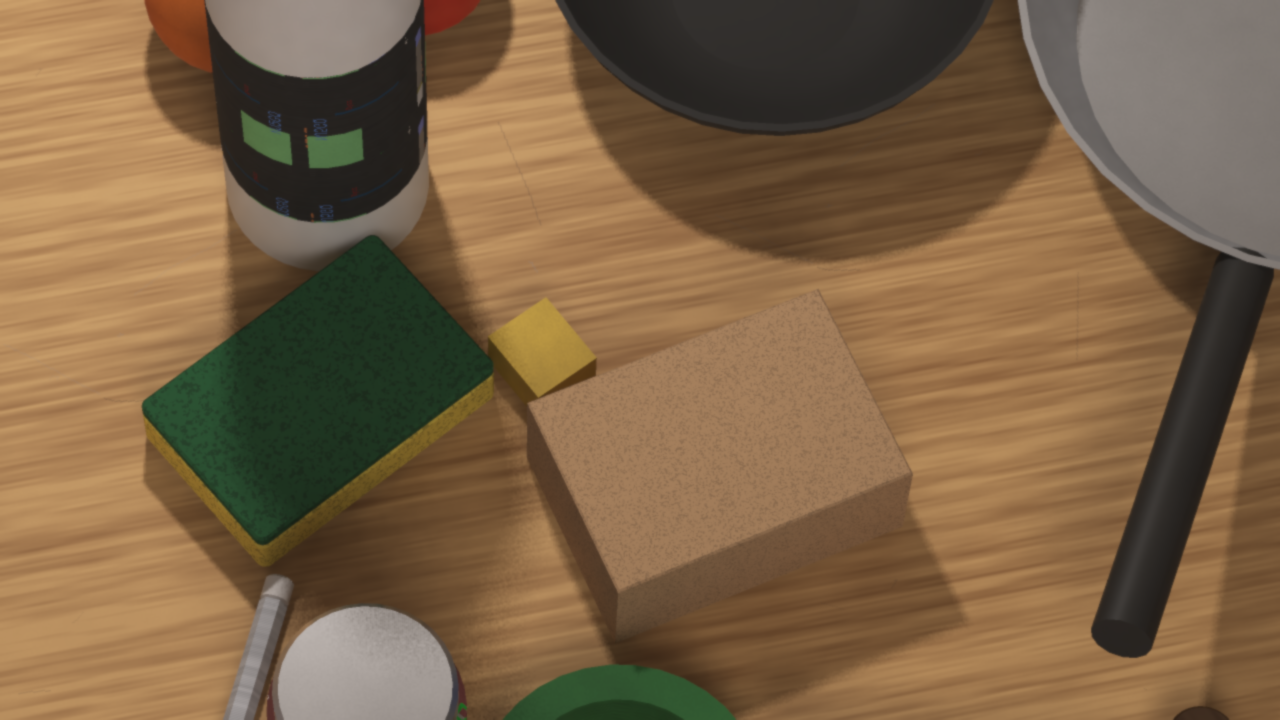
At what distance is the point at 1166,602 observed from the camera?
162.8cm

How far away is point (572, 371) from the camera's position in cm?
170.5

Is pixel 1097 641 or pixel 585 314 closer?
pixel 1097 641

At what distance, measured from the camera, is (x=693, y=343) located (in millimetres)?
1679

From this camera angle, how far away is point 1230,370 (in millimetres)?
1678

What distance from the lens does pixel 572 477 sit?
165.6cm

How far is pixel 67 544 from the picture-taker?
5.553ft

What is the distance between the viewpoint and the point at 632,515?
5.414 feet

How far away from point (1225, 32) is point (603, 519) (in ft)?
1.081

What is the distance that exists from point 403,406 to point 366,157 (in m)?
0.092

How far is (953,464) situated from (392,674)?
25.4cm

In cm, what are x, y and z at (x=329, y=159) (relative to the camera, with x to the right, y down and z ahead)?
(-11.0, -7.1, 166.1)

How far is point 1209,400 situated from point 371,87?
317 mm

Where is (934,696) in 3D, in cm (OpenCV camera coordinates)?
(10.5, 12.0, 167.7)

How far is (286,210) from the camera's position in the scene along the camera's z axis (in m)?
1.701

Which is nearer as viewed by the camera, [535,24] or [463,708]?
[463,708]
